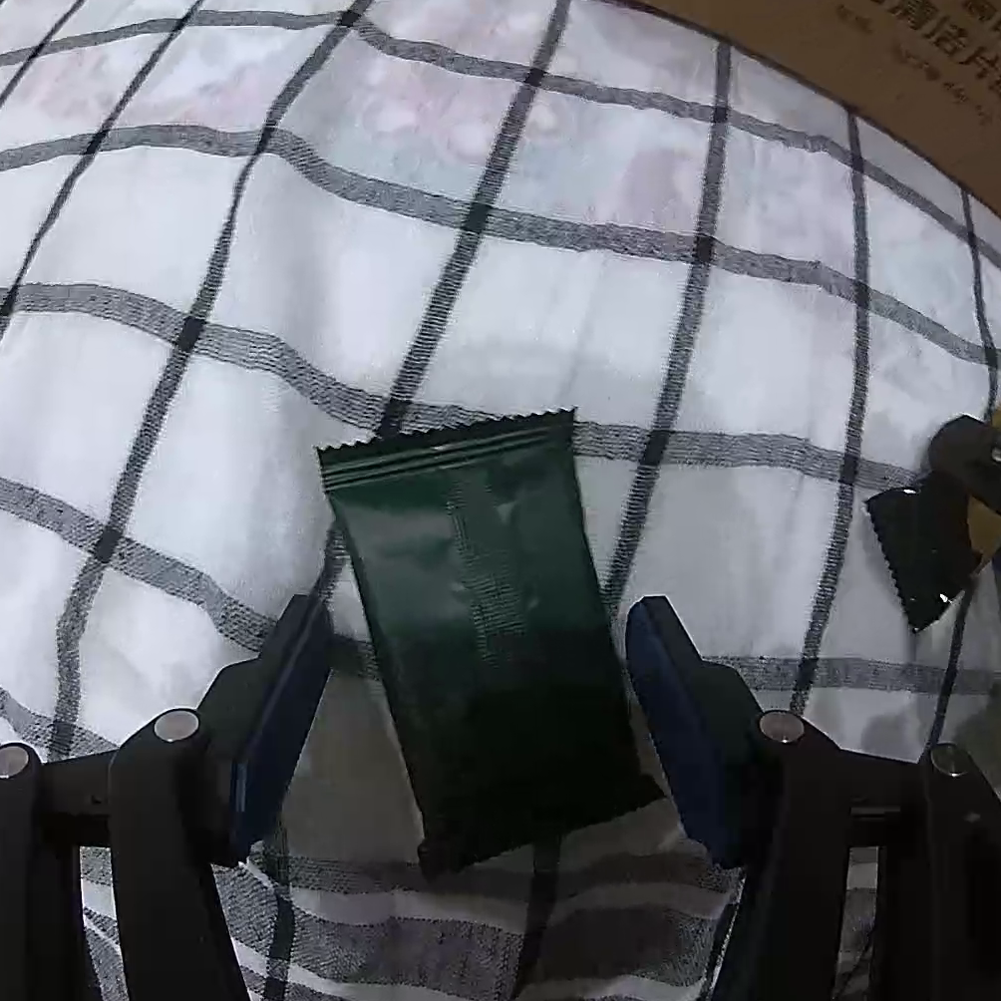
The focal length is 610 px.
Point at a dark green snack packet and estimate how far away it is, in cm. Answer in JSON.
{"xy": [491, 631], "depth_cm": 11.5}
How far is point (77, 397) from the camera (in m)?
0.123
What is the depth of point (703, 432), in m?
0.137
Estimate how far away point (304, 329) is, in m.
0.130
